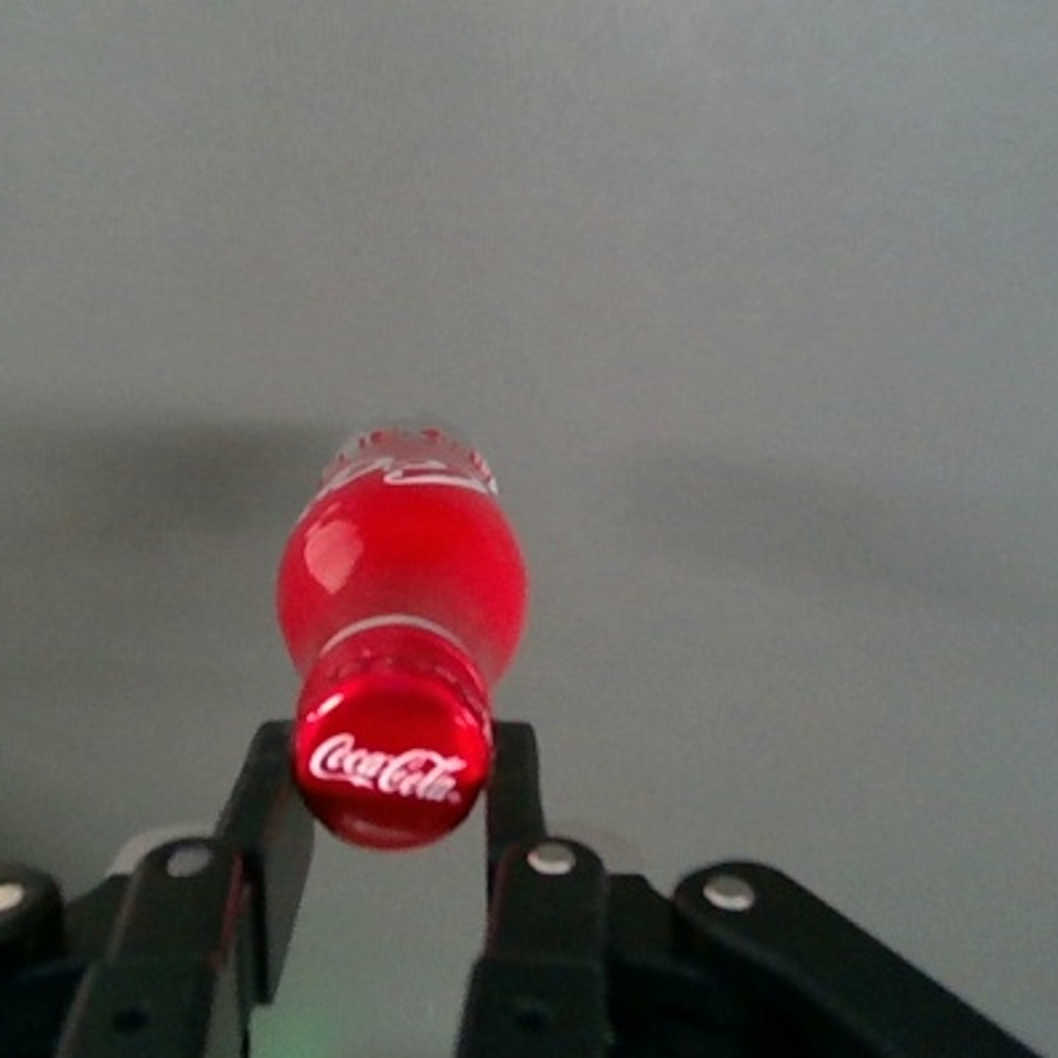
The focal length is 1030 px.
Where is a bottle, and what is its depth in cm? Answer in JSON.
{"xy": [371, 720], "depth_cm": 13.7}
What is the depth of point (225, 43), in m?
0.456
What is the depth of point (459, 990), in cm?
58.6
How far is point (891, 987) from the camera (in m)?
0.087
